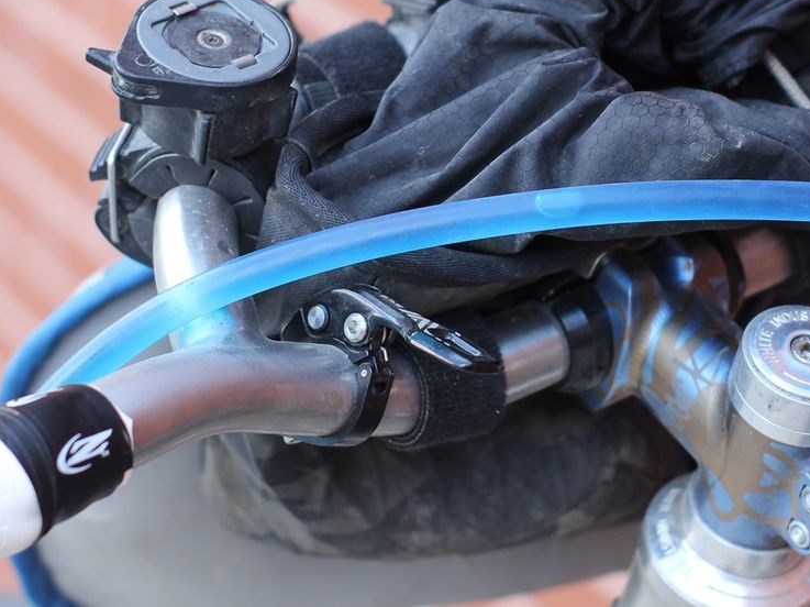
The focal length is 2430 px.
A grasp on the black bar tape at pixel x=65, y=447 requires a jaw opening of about 3.3 cm.
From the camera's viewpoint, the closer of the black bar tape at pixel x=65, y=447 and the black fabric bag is the black bar tape.
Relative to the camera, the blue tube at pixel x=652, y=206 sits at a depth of 64.4 cm.
